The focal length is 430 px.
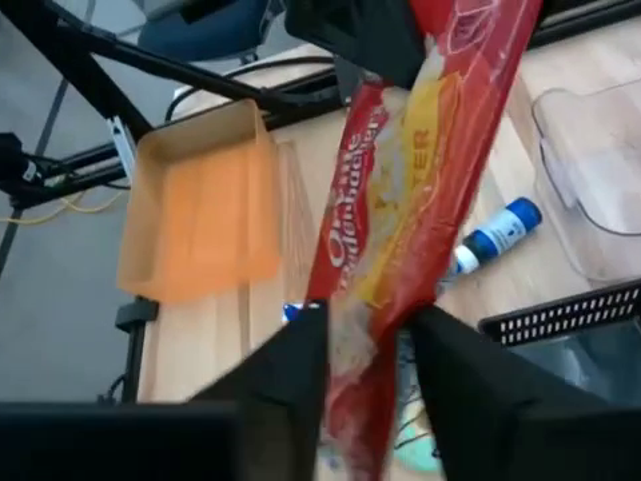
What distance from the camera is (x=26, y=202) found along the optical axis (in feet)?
2.421

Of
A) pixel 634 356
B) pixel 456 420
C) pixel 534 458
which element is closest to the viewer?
pixel 534 458

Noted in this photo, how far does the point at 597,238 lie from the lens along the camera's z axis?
0.423 m

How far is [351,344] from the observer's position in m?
0.108

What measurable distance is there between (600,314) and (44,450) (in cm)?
43.0

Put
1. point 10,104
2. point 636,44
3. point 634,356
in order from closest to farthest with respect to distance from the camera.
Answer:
point 634,356 < point 636,44 < point 10,104

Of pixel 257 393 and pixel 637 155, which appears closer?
pixel 257 393

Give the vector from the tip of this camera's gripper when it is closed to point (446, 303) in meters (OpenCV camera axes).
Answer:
(0.116, 0.046, 0.330)

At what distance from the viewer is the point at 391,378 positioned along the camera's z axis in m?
0.103

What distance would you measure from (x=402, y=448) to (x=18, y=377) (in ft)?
5.781

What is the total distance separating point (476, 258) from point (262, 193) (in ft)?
0.859

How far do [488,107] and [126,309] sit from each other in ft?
1.814

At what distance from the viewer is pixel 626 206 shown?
429mm

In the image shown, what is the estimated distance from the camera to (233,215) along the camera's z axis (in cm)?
58.0

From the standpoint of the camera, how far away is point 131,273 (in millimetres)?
519

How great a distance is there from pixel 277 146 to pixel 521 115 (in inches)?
13.01

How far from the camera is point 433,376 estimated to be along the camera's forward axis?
0.087 m

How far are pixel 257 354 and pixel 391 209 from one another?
5.8cm

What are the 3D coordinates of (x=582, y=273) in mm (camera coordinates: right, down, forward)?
(254, 32, 411)

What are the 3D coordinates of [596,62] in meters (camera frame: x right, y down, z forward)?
(0.346, -0.224, 0.532)

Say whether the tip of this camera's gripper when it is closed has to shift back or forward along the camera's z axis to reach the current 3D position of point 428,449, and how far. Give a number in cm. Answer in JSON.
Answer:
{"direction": "forward", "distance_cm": 24.3}

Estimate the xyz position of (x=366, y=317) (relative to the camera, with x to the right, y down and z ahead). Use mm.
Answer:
(11, 19, 106)

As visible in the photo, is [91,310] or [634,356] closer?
[634,356]

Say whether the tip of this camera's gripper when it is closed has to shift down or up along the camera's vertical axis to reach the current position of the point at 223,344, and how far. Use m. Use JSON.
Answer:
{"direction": "down", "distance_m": 0.099}

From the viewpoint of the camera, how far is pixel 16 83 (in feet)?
8.976

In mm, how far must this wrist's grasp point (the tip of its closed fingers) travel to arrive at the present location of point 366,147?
60

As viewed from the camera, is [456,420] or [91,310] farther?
[91,310]
